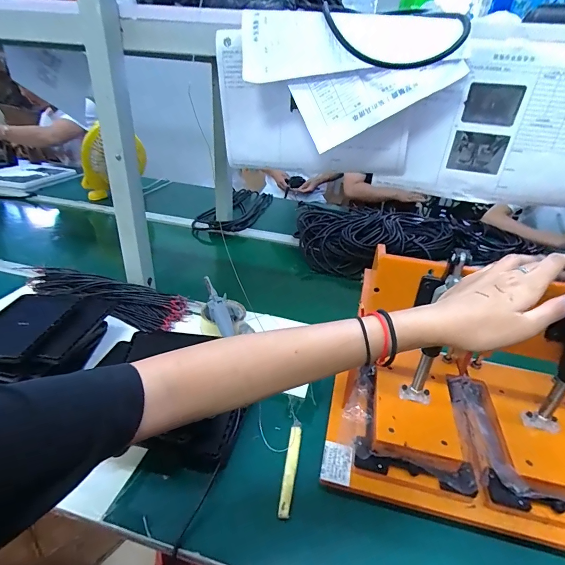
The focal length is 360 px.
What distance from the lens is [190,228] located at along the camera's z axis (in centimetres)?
122.1

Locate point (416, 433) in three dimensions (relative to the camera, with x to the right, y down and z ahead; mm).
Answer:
(169, 190, 449)

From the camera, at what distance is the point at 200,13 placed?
555 millimetres

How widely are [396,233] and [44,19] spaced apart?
3.011ft

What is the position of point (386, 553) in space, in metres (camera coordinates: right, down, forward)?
(0.123, 0.319, 0.421)

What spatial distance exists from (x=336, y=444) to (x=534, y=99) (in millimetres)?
530

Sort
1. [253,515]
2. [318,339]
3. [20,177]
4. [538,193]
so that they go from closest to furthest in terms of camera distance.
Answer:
[318,339] < [253,515] < [538,193] < [20,177]

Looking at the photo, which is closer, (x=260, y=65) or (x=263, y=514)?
(x=263, y=514)

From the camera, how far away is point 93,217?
150.7 centimetres

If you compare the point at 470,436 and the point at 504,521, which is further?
the point at 470,436

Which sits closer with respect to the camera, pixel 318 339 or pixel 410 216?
pixel 318 339

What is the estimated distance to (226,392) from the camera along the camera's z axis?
0.296m

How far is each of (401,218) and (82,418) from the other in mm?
1185

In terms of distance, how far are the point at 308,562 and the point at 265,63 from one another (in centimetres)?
64.7

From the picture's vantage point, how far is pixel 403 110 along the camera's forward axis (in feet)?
1.557

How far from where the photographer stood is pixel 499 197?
554mm

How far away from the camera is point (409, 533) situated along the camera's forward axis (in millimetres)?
423

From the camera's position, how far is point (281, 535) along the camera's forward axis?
415 mm

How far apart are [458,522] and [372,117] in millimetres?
512

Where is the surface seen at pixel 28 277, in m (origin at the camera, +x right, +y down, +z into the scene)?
(-0.591, -0.011, 0.832)

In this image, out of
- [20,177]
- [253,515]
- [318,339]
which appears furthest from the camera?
[20,177]

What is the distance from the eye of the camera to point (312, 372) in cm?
30.8

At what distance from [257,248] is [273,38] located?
2.665ft
